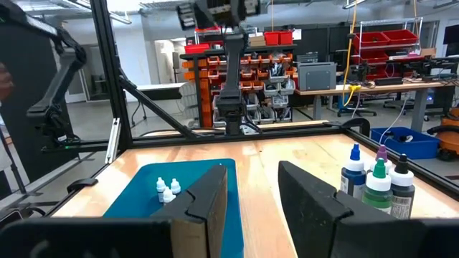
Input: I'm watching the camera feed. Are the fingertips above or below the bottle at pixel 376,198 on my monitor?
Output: The fingertips appear above the bottle at pixel 376,198 in the 2D image.
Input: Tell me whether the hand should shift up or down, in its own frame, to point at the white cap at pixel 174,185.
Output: You'd move down.
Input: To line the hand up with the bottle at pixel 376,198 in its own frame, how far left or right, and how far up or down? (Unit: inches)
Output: Shift 7 inches to the right and 5 inches down.
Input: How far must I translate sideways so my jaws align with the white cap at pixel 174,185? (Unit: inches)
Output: My estimate is 5 inches to the left.
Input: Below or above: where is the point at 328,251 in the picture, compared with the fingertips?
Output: In the picture, the point at 328,251 is below the fingertips.
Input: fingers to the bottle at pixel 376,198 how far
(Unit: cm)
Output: About 26 centimetres from the bottle at pixel 376,198.
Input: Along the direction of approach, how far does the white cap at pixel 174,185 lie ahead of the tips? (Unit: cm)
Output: It's 28 centimetres.
